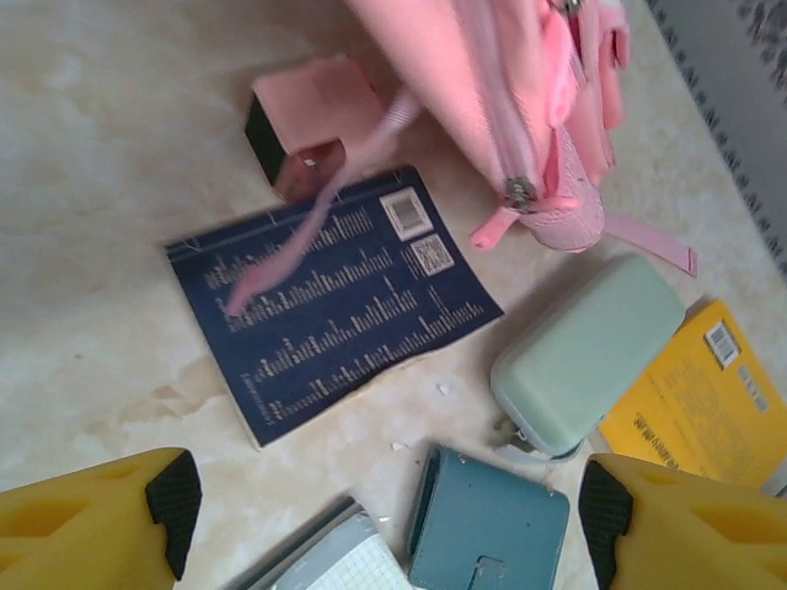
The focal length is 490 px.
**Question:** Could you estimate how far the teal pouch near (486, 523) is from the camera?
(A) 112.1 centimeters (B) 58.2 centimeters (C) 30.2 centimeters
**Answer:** (C)

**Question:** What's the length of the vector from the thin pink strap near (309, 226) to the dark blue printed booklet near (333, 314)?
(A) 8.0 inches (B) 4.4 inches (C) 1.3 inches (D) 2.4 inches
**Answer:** (D)

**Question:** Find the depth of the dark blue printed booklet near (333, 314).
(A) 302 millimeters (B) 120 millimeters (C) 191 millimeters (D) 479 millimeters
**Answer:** (A)

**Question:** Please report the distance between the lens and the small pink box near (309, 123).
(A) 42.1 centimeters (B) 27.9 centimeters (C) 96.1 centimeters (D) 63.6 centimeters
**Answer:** (B)

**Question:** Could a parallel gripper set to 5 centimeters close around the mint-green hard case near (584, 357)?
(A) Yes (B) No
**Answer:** (B)

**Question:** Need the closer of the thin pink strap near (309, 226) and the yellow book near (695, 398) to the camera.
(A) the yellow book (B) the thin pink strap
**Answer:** (B)

